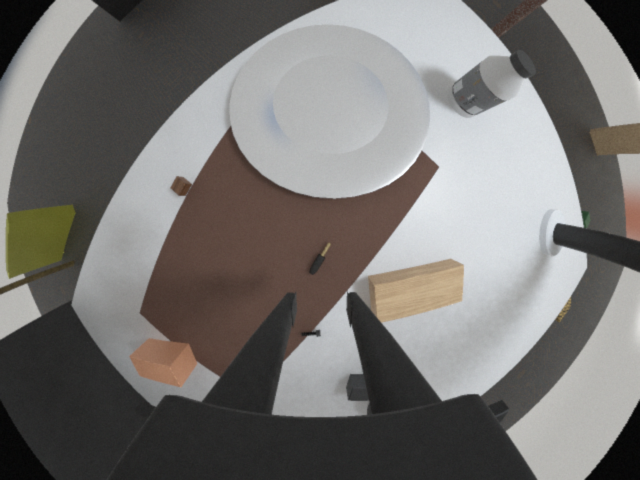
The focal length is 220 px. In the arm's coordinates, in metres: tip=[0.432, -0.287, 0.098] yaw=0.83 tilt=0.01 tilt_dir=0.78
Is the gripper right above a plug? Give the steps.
Plug: at (318, 261)
Where the gripper would land: (320, 259)
Offset right in the image ≈ -0.003 m
Offset up in the image ≈ -0.003 m
Image right, in the arm's axes = (cos(yaw), sin(yaw)) = (cos(0.83), sin(0.83)) = (0.675, 0.738)
Image up, in the arm's axes = (-sin(yaw), cos(yaw)) = (-0.738, 0.675)
Move = offset right × image right + offset up × image up = -0.003 × (0.675, 0.738) + (-0.003) × (-0.738, 0.675) = (0.000, -0.004) m
New position = tip + move = (0.432, -0.287) + (0.000, -0.004) = (0.432, -0.291) m
Length of the move = √(0.000² + (-0.004)²) = 0.004 m
Lined up (within 0.02 m)? 0.004 < 0.02, so yes
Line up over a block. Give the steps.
Block: at (416, 289)
Where the gripper would land: (320, 259)
Offset right in the image ≈ 0.113 m
Offset up in the image ≈ -0.033 m
Image right, in the arm's axes = (cos(yaw), sin(yaw)) = (cos(0.83), sin(0.83)) = (0.675, 0.738)
Image up, in the arm's axes = (-sin(yaw), cos(yaw)) = (-0.738, 0.675)
Move = offset right × image right + offset up × image up = 0.113 × (0.675, 0.738) + (-0.033) × (-0.738, 0.675) = (0.101, 0.061) m
New position = tip + move = (0.432, -0.287) + (0.101, 0.061) = (0.533, -0.226) m
Length of the move = √(0.101² + 0.061²) = 0.118 m
Already lined up (within 0.02 m)? 0.118 ≥ 0.02, so no
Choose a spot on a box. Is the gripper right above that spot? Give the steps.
Box: at (164, 361)
Where the gripper would land: (320, 259)
Offset right in the image ≈ -0.235 m
Offset up in the image ≈ -0.152 m
Image right, in the arm's axes = (cos(yaw), sin(yaw)) = (cos(0.83), sin(0.83)) = (0.675, 0.738)
Image up, in the arm's axes = (-sin(yaw), cos(yaw)) = (-0.738, 0.675)
Move = offset right × image right + offset up × image up = -0.235 × (0.675, 0.738) + (-0.152) × (-0.738, 0.675) = (-0.046, -0.276) m
New position = tip + move = (0.432, -0.287) + (-0.046, -0.276) = (0.386, -0.563) m
Length of the move = √((-0.046)² + (-0.276)²) = 0.280 m
Lined up (within 0.02 m)? 0.280 ≥ 0.02, so no
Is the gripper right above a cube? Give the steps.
Cube: at (356, 388)
Where the gripper would land: (320, 259)
Offset right in the image ≈ 0.052 m
Offset up in the image ≈ -0.193 m
Image right, in the arm's axes = (cos(yaw), sin(yaw)) = (cos(0.83), sin(0.83)) = (0.675, 0.738)
Image up, in the arm's axes = (-sin(yaw), cos(yaw)) = (-0.738, 0.675)
Move = offset right × image right + offset up × image up = 0.052 × (0.675, 0.738) + (-0.193) × (-0.738, 0.675) = (0.178, -0.092) m
New position = tip + move = (0.432, -0.287) + (0.178, -0.092) = (0.610, -0.379) m
Length of the move = √(0.178² + (-0.092)²) = 0.200 m
Lined up (within 0.02 m)? 0.200 ≥ 0.02, so no
